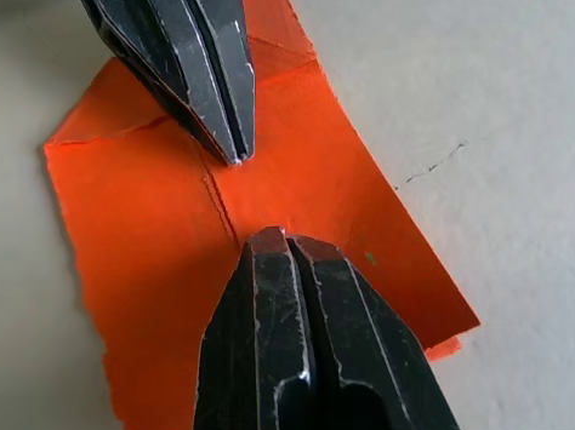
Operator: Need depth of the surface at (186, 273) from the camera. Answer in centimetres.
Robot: approximately 10.2 cm
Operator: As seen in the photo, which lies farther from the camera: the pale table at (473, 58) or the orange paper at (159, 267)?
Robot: the pale table
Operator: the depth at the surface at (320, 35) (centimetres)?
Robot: approximately 12.9 cm
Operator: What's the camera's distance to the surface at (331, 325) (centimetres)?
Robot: approximately 6.6 cm
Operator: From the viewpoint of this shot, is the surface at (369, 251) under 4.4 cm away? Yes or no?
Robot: no
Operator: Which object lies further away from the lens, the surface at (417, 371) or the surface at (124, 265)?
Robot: the surface at (124, 265)
